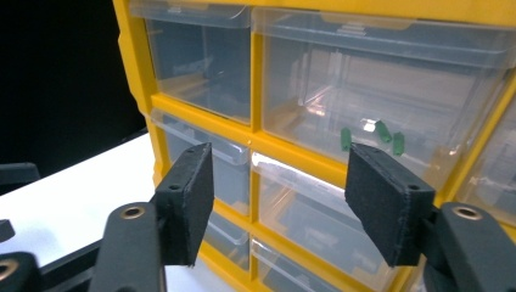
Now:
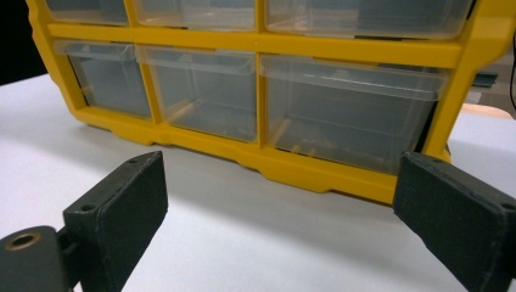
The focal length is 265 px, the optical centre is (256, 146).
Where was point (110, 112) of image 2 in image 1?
[205, 244]
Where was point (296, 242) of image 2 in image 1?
out of view
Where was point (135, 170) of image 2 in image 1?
on the gripper
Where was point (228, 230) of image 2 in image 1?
out of view
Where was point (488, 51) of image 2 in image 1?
out of view
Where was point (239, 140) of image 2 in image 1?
out of view
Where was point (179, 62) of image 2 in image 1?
[295, 278]
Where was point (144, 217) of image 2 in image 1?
on the gripper
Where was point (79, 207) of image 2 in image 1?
on the gripper
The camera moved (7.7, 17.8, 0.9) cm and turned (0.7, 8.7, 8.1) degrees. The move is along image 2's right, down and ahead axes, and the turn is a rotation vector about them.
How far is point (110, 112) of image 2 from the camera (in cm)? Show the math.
Same point in image 1: (205, 244)
Lens distortion: small
Without the rotation = (205, 244) rotated by (-0.7, -8.7, -8.1) degrees = (177, 261)
Shift in y = 261 - 112 = 149 px
Pixels from centre = 261 - 146 = 115 px
Depth = (focal length * move down - pixels from centre * move ahead) / shift = (265 * 17.8 - 115 * 0.9) / 149 = (4717 - 103.5) / 149 = 4613.5 / 149 = 31.0 cm
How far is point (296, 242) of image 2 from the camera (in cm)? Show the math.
Same point in image 1: out of view, so can't triangulate
Estimated depth ~ 17.7 cm
